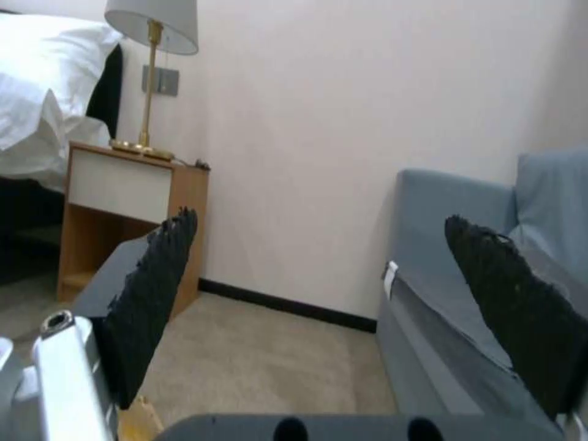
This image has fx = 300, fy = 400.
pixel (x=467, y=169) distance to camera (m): 1.33
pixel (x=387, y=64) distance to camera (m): 1.34
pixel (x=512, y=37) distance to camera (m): 1.29
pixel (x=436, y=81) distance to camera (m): 1.33
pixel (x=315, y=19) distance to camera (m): 1.36
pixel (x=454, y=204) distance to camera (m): 1.18
